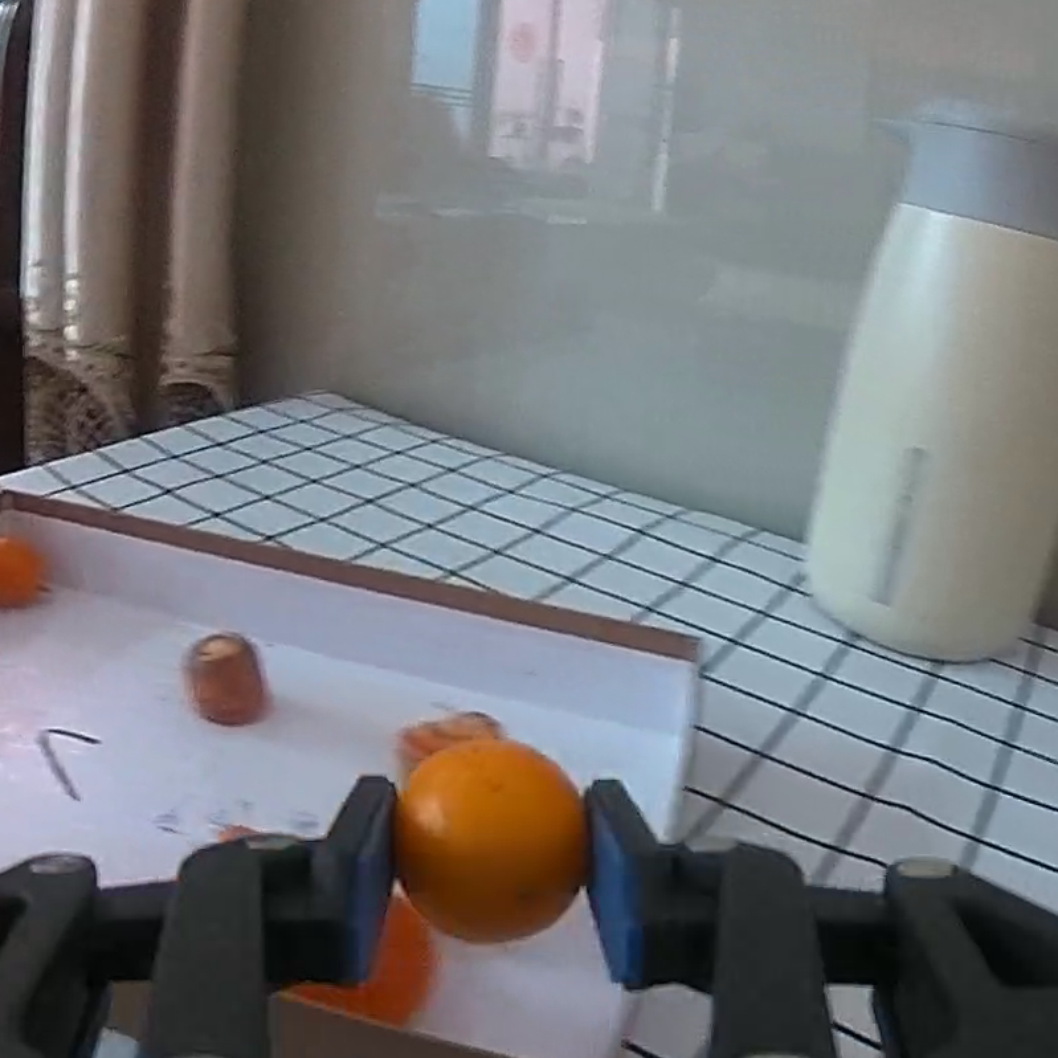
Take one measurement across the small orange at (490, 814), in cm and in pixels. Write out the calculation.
Real span ≈ 2.9 cm
Endpoints: (490, 739), (490, 942)
Span in the image = 942 − 739 = 203 px
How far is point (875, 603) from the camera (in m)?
0.46
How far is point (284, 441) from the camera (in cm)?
67.4
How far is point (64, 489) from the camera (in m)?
0.56
